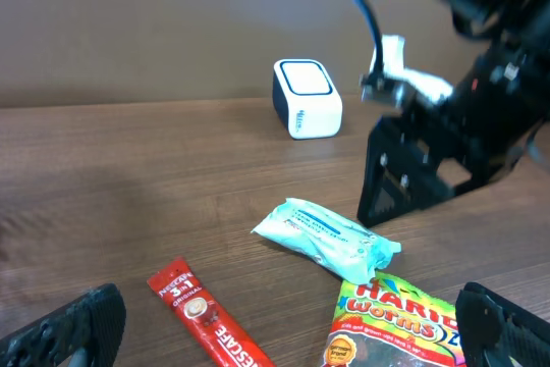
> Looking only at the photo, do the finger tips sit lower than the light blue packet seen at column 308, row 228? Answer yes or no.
yes
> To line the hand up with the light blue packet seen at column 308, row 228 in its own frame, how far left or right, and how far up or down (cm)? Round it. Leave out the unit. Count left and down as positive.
-1, 11
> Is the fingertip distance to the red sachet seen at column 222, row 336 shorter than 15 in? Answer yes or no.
yes
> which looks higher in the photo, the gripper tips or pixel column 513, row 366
the gripper tips
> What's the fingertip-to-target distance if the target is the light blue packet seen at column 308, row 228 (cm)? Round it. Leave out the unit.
23
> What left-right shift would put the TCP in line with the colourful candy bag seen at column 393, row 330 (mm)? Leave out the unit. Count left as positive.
-73
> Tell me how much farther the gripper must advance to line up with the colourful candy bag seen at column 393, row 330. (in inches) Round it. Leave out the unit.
4
